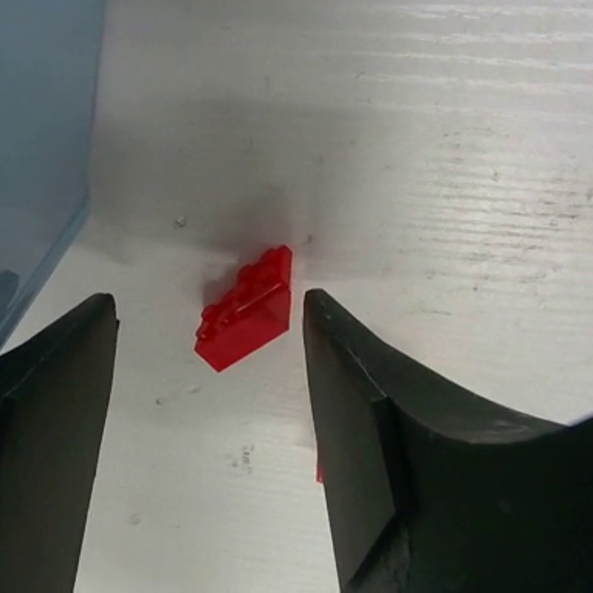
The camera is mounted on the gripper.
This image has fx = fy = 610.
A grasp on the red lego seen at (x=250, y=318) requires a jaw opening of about 1.7 cm.
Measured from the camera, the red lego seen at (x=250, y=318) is 15.0 cm away.
